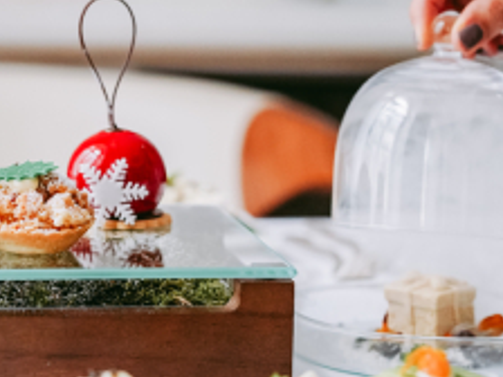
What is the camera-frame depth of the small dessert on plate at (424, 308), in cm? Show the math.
Opposite edges: (385, 298), (475, 298)
Physical size across the line of sight: about 5.4 cm
Apparent size = 475 - 385 = 90 px
Focal length: about 1280 px
Distance from the camera = focal length * physical size / apparent size = 1280 * 5.4 / 90 = 76.8 cm
